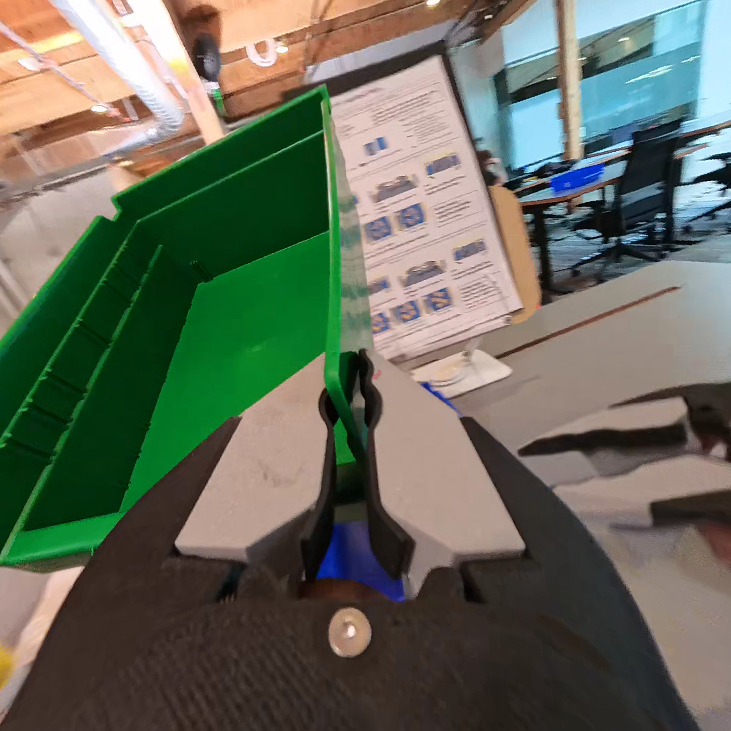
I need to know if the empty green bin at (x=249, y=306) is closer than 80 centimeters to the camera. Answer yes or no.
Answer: Yes.
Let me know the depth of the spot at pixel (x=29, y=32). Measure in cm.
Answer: Depth: 295 centimeters.
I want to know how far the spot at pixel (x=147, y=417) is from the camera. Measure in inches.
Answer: The spot at pixel (x=147, y=417) sits about 10 inches away.
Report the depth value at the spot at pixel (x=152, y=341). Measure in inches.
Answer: It's 11 inches away.
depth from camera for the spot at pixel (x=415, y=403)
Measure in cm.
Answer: About 10 centimeters.
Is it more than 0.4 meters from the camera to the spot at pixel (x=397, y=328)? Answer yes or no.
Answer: Yes.
